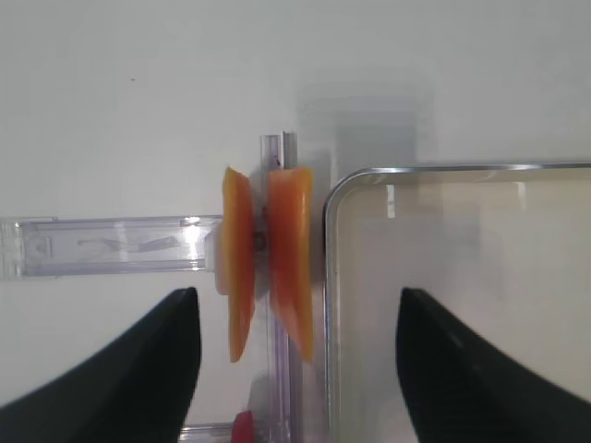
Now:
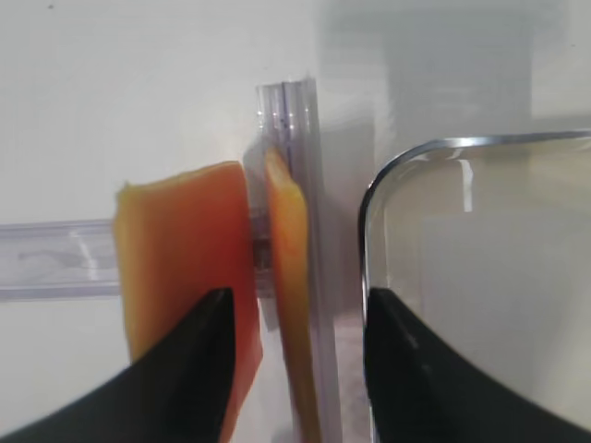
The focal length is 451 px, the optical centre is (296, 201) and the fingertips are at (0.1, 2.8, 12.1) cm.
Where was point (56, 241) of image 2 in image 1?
[108, 231]
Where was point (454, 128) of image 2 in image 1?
[378, 165]
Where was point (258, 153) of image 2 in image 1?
[258, 177]
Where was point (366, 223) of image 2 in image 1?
[326, 219]
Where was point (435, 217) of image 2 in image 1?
[368, 221]
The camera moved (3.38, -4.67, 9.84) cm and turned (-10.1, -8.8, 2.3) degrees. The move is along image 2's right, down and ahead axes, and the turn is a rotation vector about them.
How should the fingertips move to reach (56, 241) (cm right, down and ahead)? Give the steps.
In image 1: (108, 231)
Lens distortion: small
With the camera's turn undone = (108, 231) rotated by (10.1, 8.8, -2.3) degrees = (184, 157)
Disparity in x = 184 - 56 = 128 px
Pixels from centre = 184 - 296 = -112 px
Depth = (focal length * move right - pixels from centre * move ahead) / disparity = (451 * 3.38 - (-112) * 9.84) / 128 = (1524.38 - (-1102.08)) / 128 = 2626.46 / 128 = 20.5 cm
Right of the camera = (x - centre x) * depth / focal length = (56 - 296) * 20.5 / 451 = -10.9 cm
Down from the camera = (y - centre y) * depth / focal length = (241 - 201) * 20.5 / 451 = 1.8 cm
From the fingertips = (right, down, depth) - fingertips = (-10.9, 1.8, 20.5) - (0.1, 2.8, 12.1) = (-11.0, -1.0, 8.4) cm
Would closing now pinch that exact spot? no
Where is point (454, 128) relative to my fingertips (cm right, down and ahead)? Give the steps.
In image 1: (378, 165)
Lens distortion: small
With the camera's turn undone = (378, 165) rotated by (10.1, 8.8, -2.3) degrees = (453, 75)
Disparity in y = 75 - 128 = -53 px
Pixels from centre = 75 - 201 = -126 px
Depth = (focal length * move down - pixels from centre * move ahead) / disparity = (451 * (-4.67) - (-126) * 9.84) / (-53) = (-2106.17 - (-1239.84)) / (-53) = -866.33 / (-53) = 16.3 cm
Right of the camera = (x - centre x) * depth / focal length = (454 - 296) * 16.3 / 451 = 5.7 cm
Down from the camera = (y - centre y) * depth / focal length = (128 - 201) * 16.3 / 451 = -2.6 cm
From the fingertips = (right, down, depth) - fingertips = (5.7, -2.6, 16.3) - (0.1, 2.8, 12.1) = (5.6, -5.4, 4.2) cm
Would closing now pinch that exact spot? no
